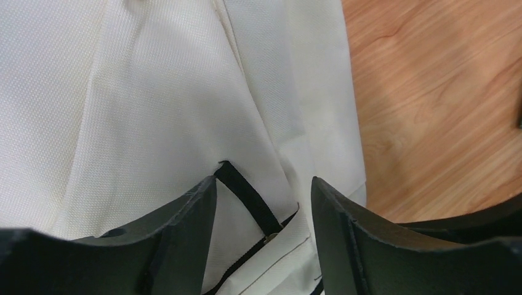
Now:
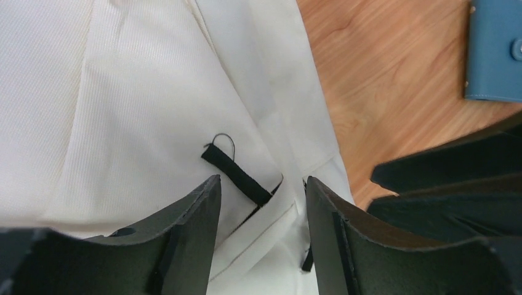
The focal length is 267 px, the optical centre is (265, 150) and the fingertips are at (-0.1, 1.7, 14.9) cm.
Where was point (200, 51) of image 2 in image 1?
[226, 66]
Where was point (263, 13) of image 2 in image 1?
[304, 22]
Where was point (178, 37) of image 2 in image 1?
[201, 49]
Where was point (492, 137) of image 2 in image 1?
out of view
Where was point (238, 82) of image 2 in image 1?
[263, 101]
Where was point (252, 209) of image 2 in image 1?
[260, 239]
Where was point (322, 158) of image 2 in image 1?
[346, 188]
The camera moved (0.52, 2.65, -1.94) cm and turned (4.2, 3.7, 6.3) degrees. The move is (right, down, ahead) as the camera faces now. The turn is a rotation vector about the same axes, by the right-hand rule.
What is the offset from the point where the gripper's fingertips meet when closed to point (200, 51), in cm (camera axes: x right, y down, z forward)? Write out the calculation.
In image 1: (226, 66)
Lens distortion: small
With the camera's turn undone = (226, 66) rotated by (-4.2, -3.7, -6.3) degrees = (201, 92)
Disparity in y = 92 - 51 = 41 px
Pixels from centre = 92 - 150 = -58 px
Depth = (focal length * move down - pixels from centre * move ahead) / disparity = (267 * 2.65 - (-58) * (-1.94)) / 41 = (707.55 - 112.52) / 41 = 595.03 / 41 = 14.5 cm
Right of the camera = (x - centre x) * depth / focal length = (200 - 265) * 14.5 / 267 = -3.5 cm
Down from the camera = (y - centre y) * depth / focal length = (51 - 150) * 14.5 / 267 = -5.4 cm
Offset = (right, down, depth) - fingertips = (-3.5, -5.4, 14.5) - (-0.1, 1.7, 14.9) = (-3.4, -7.1, -0.4) cm
If I closed now, would that point be between the fingertips? no
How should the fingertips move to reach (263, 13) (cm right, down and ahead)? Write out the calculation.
In image 1: (304, 22)
Lens distortion: small
With the camera's turn undone = (304, 22) rotated by (-4.2, -3.7, -6.3) degrees = (273, 43)
Disparity in y = 43 - 13 = 30 px
Pixels from centre = 43 - 150 = -107 px
Depth = (focal length * move down - pixels from centre * move ahead) / disparity = (267 * 2.65 - (-107) * (-1.94)) / 30 = (707.55 - 207.58) / 30 = 499.97 / 30 = 16.7 cm
Right of the camera = (x - centre x) * depth / focal length = (263 - 265) * 16.7 / 267 = -0.1 cm
Down from the camera = (y - centre y) * depth / focal length = (13 - 150) * 16.7 / 267 = -8.6 cm
Offset = (right, down, depth) - fingertips = (-0.1, -8.6, 16.7) - (-0.1, 1.7, 14.9) = (0.0, -10.3, 1.8) cm
If I closed now, would that point be between the fingertips? no
